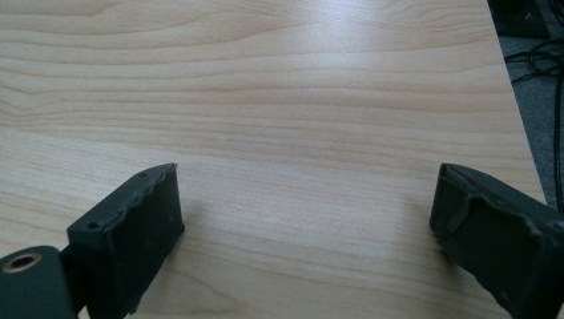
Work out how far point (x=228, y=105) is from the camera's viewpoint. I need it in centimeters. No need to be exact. 13 cm.
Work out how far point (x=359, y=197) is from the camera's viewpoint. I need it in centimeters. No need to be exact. 11 cm.
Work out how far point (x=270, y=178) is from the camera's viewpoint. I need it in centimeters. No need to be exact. 11 cm.
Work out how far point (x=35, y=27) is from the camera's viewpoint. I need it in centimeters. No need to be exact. 15 cm.
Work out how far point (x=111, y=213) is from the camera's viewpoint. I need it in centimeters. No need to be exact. 6 cm.
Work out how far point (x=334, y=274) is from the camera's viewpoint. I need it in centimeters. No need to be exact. 9 cm.
